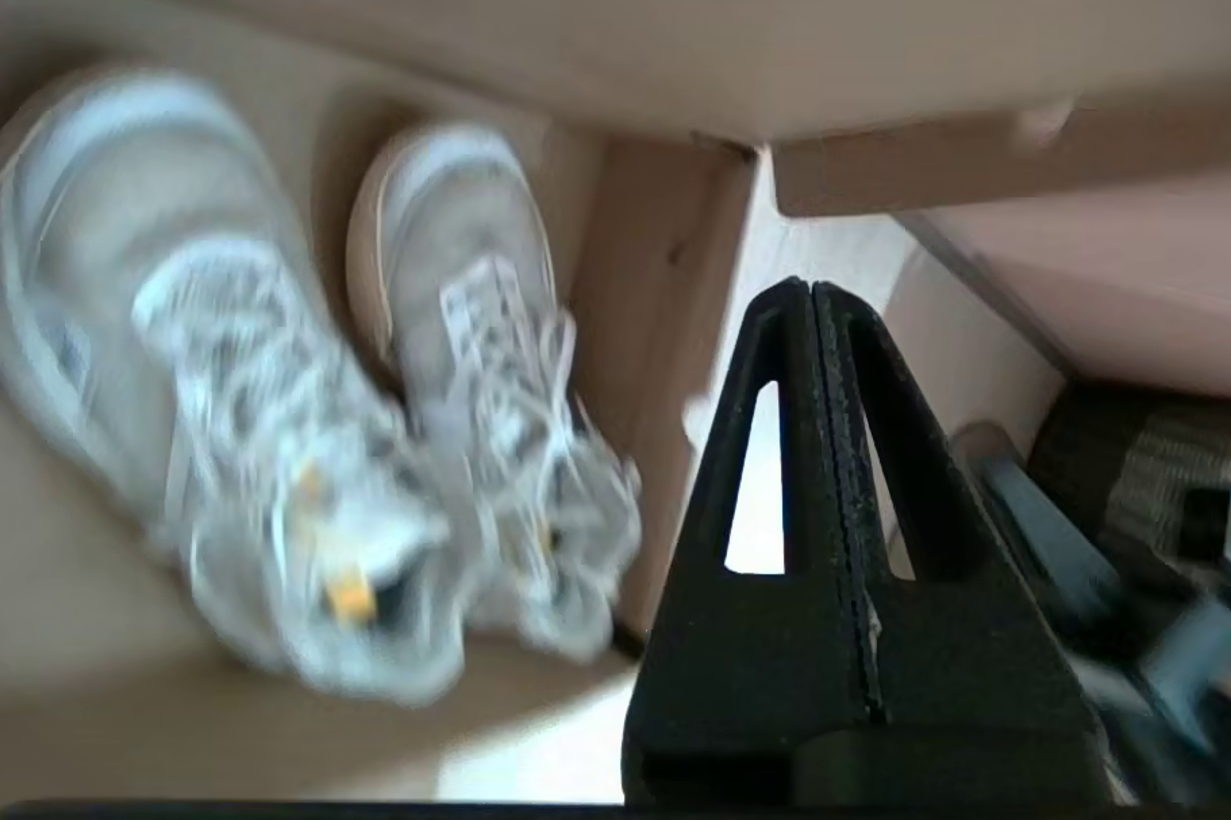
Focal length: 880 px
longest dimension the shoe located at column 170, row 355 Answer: 26.7 centimeters.
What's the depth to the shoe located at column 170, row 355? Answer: 31.8 centimeters.
